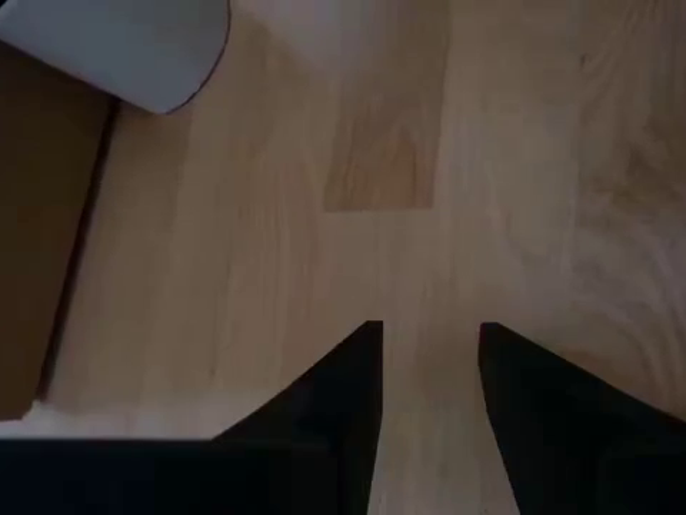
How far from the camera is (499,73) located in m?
0.142

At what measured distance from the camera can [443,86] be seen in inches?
6.03

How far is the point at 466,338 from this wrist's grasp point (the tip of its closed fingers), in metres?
0.029

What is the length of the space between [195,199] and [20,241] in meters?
0.094

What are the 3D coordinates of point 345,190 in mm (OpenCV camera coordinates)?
(1, -24, 168)

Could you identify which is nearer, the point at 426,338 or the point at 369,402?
the point at 369,402

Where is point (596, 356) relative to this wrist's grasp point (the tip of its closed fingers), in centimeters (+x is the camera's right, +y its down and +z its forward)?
(4.4, 0.5, 0.3)

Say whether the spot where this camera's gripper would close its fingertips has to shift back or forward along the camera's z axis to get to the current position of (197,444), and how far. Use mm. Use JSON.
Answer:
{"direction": "back", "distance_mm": 72}

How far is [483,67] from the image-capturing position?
146 mm

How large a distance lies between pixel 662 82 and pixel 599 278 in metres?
0.055

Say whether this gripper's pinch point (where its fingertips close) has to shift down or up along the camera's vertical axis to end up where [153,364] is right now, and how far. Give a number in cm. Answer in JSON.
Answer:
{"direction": "down", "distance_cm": 2.7}

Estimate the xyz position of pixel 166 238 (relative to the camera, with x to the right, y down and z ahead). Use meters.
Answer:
(-0.081, -0.009, 0.223)

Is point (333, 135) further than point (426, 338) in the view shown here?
Yes

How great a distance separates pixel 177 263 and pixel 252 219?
0.153 ft

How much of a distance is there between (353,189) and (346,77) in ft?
0.153

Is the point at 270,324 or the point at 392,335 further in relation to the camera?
the point at 270,324

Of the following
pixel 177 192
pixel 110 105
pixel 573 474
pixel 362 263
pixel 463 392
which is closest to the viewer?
pixel 573 474

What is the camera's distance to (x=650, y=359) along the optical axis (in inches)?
4.11

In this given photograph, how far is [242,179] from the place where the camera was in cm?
20.1

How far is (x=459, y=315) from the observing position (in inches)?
5.29

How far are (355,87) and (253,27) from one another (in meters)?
0.075

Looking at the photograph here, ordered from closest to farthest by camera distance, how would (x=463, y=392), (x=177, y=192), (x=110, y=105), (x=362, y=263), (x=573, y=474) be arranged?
(x=573, y=474) < (x=463, y=392) < (x=362, y=263) < (x=177, y=192) < (x=110, y=105)

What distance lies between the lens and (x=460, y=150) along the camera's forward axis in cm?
14.5

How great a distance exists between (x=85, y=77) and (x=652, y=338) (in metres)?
0.247

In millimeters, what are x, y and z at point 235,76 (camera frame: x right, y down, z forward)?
(-49, -83, 218)

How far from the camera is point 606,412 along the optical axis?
6.0 cm

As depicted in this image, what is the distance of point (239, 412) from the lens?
17.6 cm
